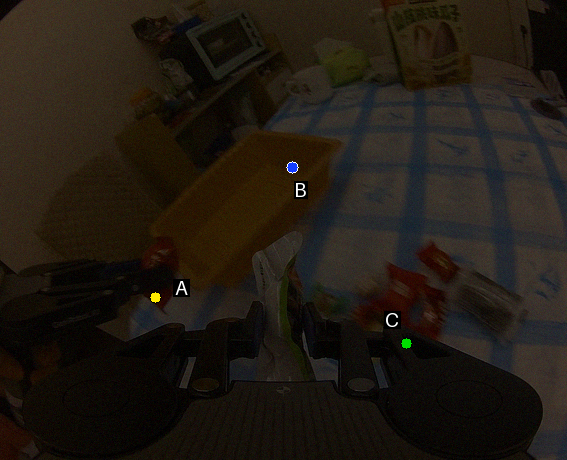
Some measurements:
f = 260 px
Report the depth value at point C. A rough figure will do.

Roughly 7 cm.

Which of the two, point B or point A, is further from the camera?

Point B.

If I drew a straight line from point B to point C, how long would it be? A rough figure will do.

Roughly 40 cm.

